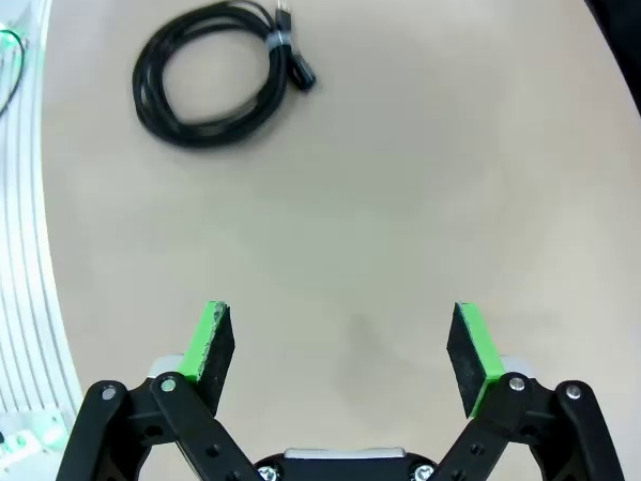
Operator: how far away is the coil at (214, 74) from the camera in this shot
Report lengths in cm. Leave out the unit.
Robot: 29.4
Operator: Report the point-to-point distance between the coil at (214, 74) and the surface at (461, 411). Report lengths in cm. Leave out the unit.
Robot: 33.7
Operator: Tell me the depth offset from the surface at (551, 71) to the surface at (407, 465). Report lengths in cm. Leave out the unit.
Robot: -22.4
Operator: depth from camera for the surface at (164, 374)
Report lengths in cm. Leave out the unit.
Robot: 9.9
